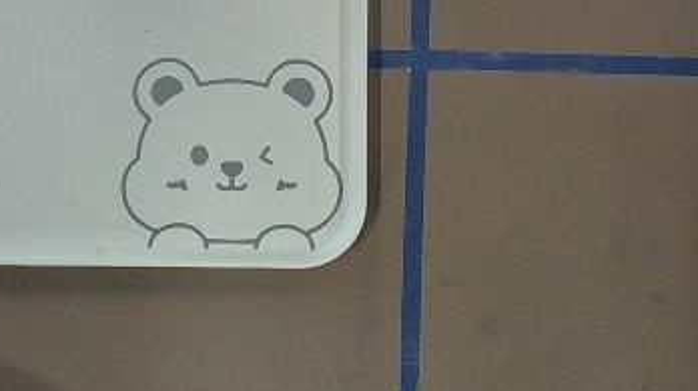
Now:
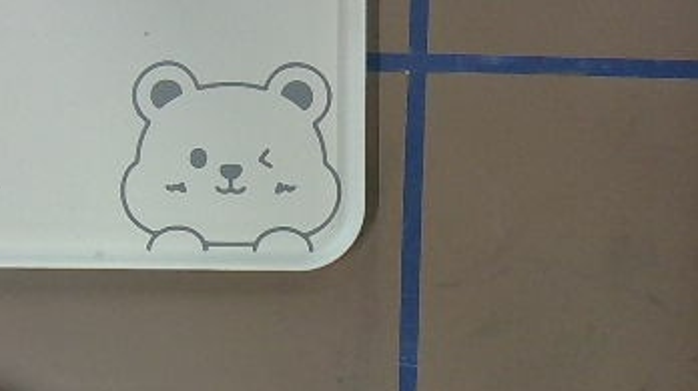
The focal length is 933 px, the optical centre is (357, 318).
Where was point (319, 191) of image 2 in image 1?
[321, 188]
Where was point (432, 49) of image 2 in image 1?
[433, 45]
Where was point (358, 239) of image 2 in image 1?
[359, 237]
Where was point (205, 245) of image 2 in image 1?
[206, 243]
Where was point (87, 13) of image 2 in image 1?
[87, 9]
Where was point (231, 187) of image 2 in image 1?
[232, 184]
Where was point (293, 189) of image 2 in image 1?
[295, 186]
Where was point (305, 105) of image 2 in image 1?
[307, 102]
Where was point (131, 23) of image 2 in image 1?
[132, 19]
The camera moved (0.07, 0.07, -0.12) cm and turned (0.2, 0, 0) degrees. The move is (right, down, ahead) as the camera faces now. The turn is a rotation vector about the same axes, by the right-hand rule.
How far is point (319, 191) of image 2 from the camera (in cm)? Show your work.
Match in image 1: (321, 188)
Lens distortion: small
Corrected for the turn = (321, 188) rotated by (-0.2, 0, 0) degrees = (321, 191)
Disparity in x = 321 - 319 = 2 px, too small to triangulate
Depth by eye ≈ 50.0 cm
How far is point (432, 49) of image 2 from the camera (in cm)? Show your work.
Match in image 1: (433, 45)
Lens distortion: small
Corrected for the turn = (433, 45) rotated by (-0.2, 0, 0) degrees = (433, 49)
Disparity in x = 433 - 432 = 1 px, too small to triangulate
Depth by eye ≈ 50.3 cm
